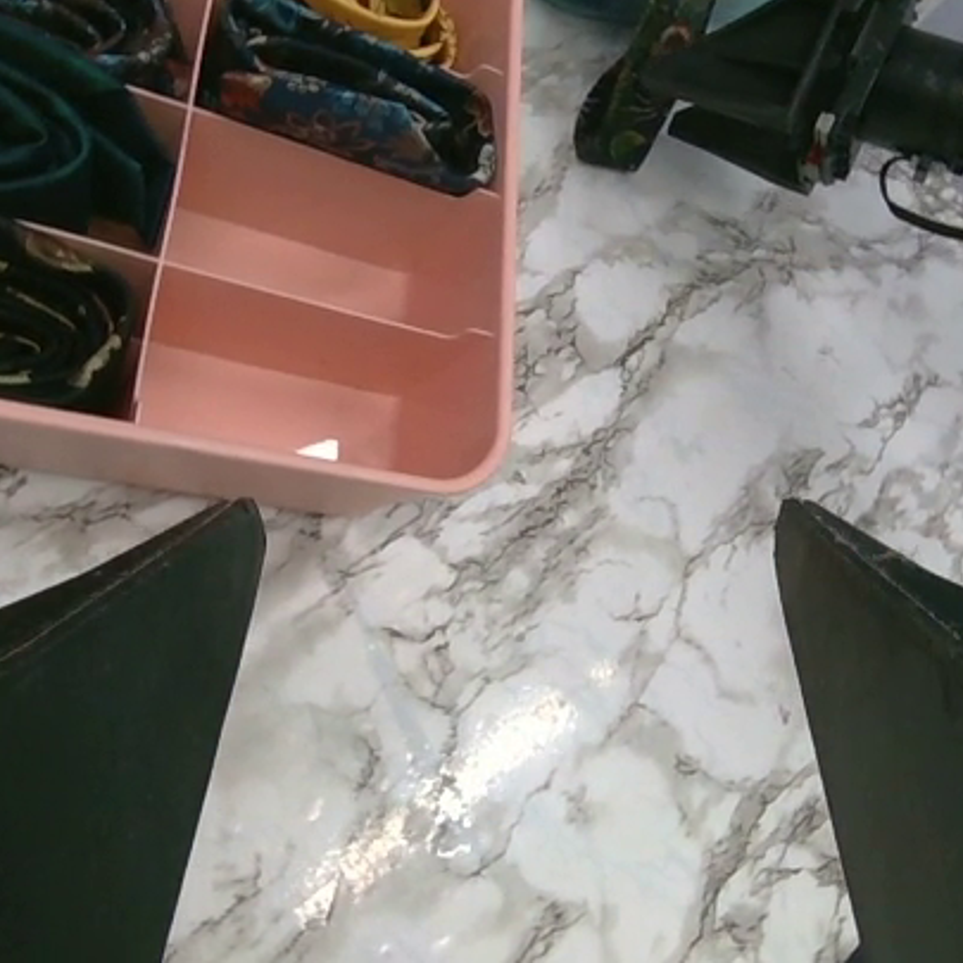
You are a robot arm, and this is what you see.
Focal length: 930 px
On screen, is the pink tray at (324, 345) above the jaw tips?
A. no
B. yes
B
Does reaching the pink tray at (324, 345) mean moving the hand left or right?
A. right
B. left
B
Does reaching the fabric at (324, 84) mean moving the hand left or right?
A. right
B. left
B
